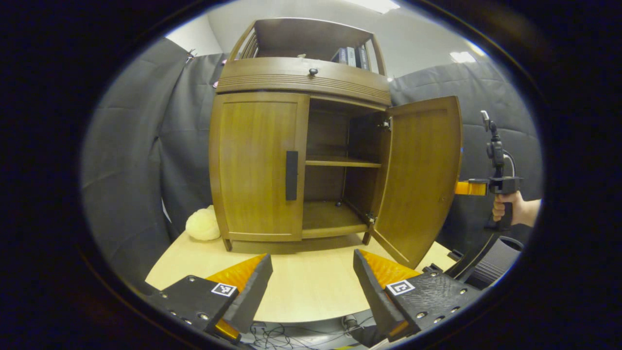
**what is distance of the wooden shoe cabinet located at (x=301, y=78) to the camera**
The distance from the camera to the wooden shoe cabinet located at (x=301, y=78) comes out to 38.4 centimetres.

**what's the real distance the wooden shoe cabinet located at (x=301, y=78) to the point at (x=320, y=185)**
The segment joining the wooden shoe cabinet located at (x=301, y=78) and the point at (x=320, y=185) has a length of 65.4 centimetres.

**Tell me the distance from the viewpoint to the black vertical handle located at (x=291, y=175).**
Looking through the camera, the black vertical handle located at (x=291, y=175) is about 42.8 centimetres away.

**Is the point at (x=285, y=95) nearer to the camera than the point at (x=200, y=128), or the other way round?**
In the depth comparison of the point at (x=200, y=128) and the point at (x=285, y=95), the closer one is the point at (x=285, y=95).

**From where this photo was taken, how far away is the point at (x=320, y=185)?**
In camera coordinates, the point at (x=320, y=185) has a depth of 89.5 centimetres.

**What's the camera's distance to the point at (x=190, y=104)?**
The z-distance from the camera to the point at (x=190, y=104) is 71.4 centimetres.

**The point at (x=309, y=244) vs the point at (x=313, y=207): is the first one nearer the camera? True or false?**
true

